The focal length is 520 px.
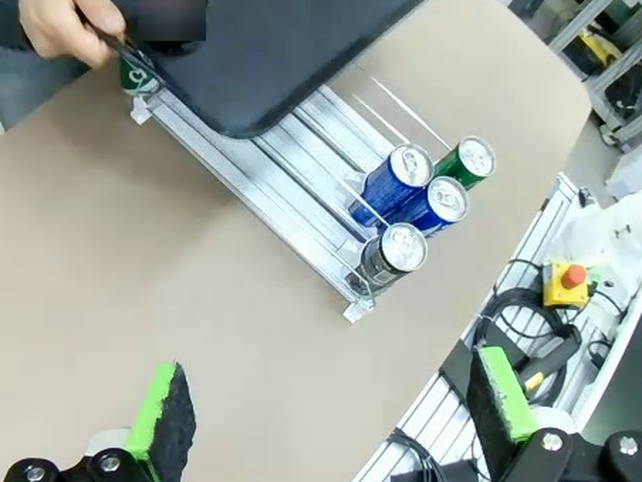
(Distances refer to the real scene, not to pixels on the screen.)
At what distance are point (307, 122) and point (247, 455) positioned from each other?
0.425 metres

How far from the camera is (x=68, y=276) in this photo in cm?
52.7

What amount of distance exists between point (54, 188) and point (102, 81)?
0.523 ft

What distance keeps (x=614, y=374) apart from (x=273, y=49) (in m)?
0.818

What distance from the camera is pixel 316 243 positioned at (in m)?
0.626

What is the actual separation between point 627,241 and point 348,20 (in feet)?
2.066

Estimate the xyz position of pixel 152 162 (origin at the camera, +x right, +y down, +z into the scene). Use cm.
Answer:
(-20.4, -9.5, 59.7)

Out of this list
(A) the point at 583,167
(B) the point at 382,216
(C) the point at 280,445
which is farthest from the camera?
(A) the point at 583,167

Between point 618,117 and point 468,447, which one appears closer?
point 468,447

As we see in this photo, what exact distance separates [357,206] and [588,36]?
212.2cm

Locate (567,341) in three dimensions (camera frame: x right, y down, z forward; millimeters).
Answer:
(440, 180, 836)

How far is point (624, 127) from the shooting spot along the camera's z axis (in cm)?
211.4

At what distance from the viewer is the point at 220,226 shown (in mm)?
602

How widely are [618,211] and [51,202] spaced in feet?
2.970

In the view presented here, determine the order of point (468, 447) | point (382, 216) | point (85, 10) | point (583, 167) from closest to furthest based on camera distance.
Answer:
point (85, 10)
point (382, 216)
point (468, 447)
point (583, 167)

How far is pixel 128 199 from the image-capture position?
0.574 meters

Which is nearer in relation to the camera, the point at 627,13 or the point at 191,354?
the point at 191,354

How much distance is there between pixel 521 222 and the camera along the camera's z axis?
75.5cm

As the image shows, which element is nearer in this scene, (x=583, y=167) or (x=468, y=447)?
(x=468, y=447)

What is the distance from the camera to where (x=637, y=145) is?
2.180 metres

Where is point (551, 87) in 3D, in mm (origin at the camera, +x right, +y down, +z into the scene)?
(444, -288, 887)

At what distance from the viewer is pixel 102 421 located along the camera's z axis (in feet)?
1.623

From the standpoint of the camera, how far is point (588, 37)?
2.095 metres
